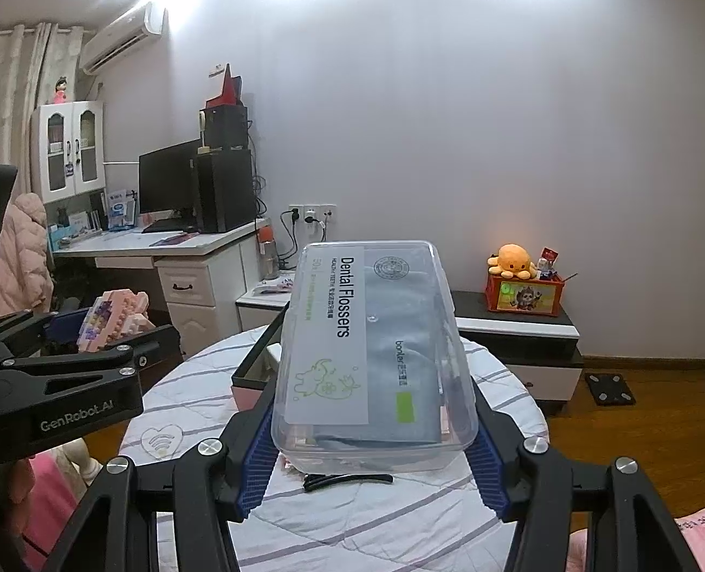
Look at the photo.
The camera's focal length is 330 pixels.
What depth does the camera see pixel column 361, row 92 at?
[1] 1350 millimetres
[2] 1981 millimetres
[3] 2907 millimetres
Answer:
1
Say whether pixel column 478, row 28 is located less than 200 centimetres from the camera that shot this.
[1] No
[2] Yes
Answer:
2
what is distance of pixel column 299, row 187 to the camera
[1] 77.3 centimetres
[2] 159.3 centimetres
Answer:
2
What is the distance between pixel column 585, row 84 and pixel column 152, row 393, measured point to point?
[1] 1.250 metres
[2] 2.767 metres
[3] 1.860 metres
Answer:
3
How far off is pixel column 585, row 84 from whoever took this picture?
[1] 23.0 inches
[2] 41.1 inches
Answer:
2
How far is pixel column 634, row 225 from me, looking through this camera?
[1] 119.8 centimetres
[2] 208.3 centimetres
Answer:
1
